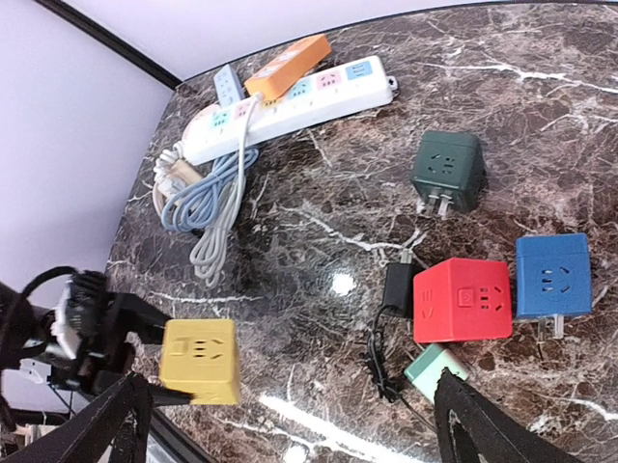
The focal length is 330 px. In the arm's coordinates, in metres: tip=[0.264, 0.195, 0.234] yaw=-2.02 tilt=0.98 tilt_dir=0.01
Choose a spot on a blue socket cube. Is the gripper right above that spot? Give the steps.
Blue socket cube: at (554, 275)
Spot straight below the gripper: (438, 367)
Offset right in the picture ≈ 0.108 m
Offset up in the picture ≈ 0.055 m
Picture right, in the arm's axes = (cos(yaw), sin(yaw)) = (cos(-2.02), sin(-2.02)) = (-0.434, -0.901)
Picture up, in the arm's axes = (-sin(yaw), cos(yaw)) = (0.901, -0.434)
Move = offset right × picture right + offset up × picture up = 0.108 × (-0.434, -0.901) + 0.055 × (0.901, -0.434) = (0.003, -0.121) m
Goal = tip + move = (0.264, 0.195) + (0.003, -0.121) = (0.267, 0.074) m
Length of the move = √(0.003² + (-0.121)²) = 0.121 m
Lined up (within 0.02 m)? 0.121 ≥ 0.02, so no
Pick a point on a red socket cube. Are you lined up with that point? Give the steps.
Red socket cube: at (462, 294)
Spot straight below the gripper: (438, 367)
Offset right in the picture ≈ 0.036 m
Offset up in the picture ≈ 0.052 m
Picture right, in the arm's axes = (cos(yaw), sin(yaw)) = (cos(-2.02), sin(-2.02)) = (-0.434, -0.901)
Picture up, in the arm's axes = (-sin(yaw), cos(yaw)) = (0.901, -0.434)
Move = offset right × picture right + offset up × picture up = 0.036 × (-0.434, -0.901) + 0.052 × (0.901, -0.434) = (0.031, -0.055) m
Goal = tip + move = (0.264, 0.195) + (0.031, -0.055) = (0.295, 0.140) m
Length of the move = √(0.031² + (-0.055)²) = 0.063 m
Lined up (within 0.02 m)? 0.063 ≥ 0.02, so no
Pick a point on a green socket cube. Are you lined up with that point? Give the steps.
Green socket cube: at (449, 164)
Spot straight below the gripper: (438, 367)
Offset right in the picture ≈ 0.044 m
Offset up in the picture ≈ 0.168 m
Picture right, in the arm's axes = (cos(yaw), sin(yaw)) = (cos(-2.02), sin(-2.02)) = (-0.434, -0.901)
Picture up, in the arm's axes = (-sin(yaw), cos(yaw)) = (0.901, -0.434)
Move = offset right × picture right + offset up × picture up = 0.044 × (-0.434, -0.901) + 0.168 × (0.901, -0.434) = (0.132, -0.113) m
Goal = tip + move = (0.264, 0.195) + (0.132, -0.113) = (0.396, 0.082) m
Length of the move = √(0.132² + (-0.113)²) = 0.174 m
Lined up (within 0.02 m)? 0.174 ≥ 0.02, so no
